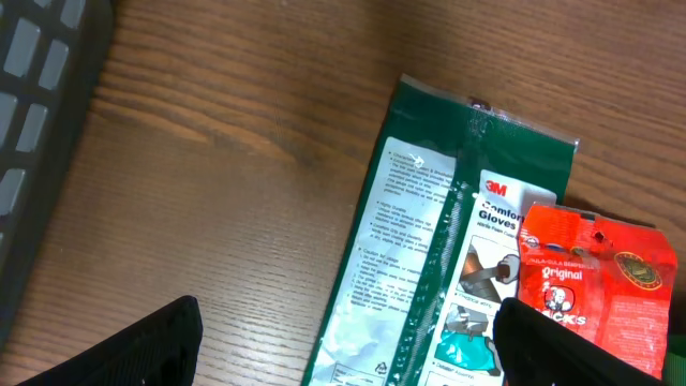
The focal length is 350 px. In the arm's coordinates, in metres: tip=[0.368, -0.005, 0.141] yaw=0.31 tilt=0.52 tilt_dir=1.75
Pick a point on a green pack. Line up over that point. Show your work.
Green pack: pixel (465, 165)
Where the gripper would land: (325, 252)
Gap right in the image ≈ 0.098 m
Gap up in the image ≈ 0.062 m
Image right, in the arm's axes = (cos(yaw), sin(yaw)) = (cos(0.31), sin(0.31)) = (0.952, 0.305)
Image up, in the arm's axes = (-sin(yaw), cos(yaw)) = (-0.305, 0.952)
Move = gap right * image right + gap up * image up = 0.098 * (0.952, 0.305) + 0.062 * (-0.305, 0.952) = (0.074, 0.089) m
New position = tip + move = (0.368, -0.005) + (0.074, 0.089) = (0.442, 0.084) m
Length of the move = sqrt(0.074^2 + 0.089^2) = 0.116 m
Lined up to begin with (within 0.02 m)? 0.116 >= 0.02, so no
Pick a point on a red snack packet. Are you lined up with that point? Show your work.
Red snack packet: pixel (598, 261)
Where the gripper would land: (325, 252)
Gap right in the image ≈ 0.179 m
Gap up in the image ≈ -0.002 m
Image right, in the arm's axes = (cos(yaw), sin(yaw)) = (cos(0.31), sin(0.31)) = (0.952, 0.305)
Image up, in the arm's axes = (-sin(yaw), cos(yaw)) = (-0.305, 0.952)
Move = gap right * image right + gap up * image up = 0.179 * (0.952, 0.305) + (-0.002) * (-0.305, 0.952) = (0.171, 0.053) m
New position = tip + move = (0.368, -0.005) + (0.171, 0.053) = (0.539, 0.048) m
Length of the move = sqrt(0.171^2 + 0.053^2) = 0.179 m
Lined up (within 0.02 m)? 0.179 >= 0.02, so no
